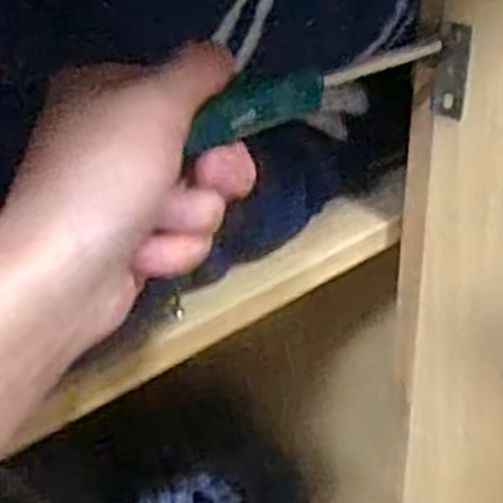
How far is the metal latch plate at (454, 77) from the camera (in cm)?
42.5
